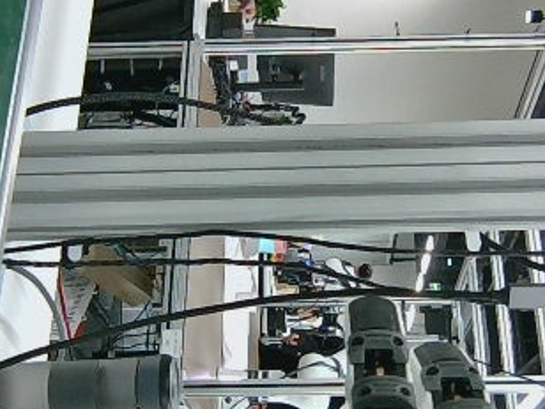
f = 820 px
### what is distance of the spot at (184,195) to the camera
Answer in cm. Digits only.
47.8

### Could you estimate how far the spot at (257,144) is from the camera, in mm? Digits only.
481

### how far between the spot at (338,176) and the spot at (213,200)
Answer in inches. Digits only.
2.9

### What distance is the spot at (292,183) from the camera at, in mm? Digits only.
470

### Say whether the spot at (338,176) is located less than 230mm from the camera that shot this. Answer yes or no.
no

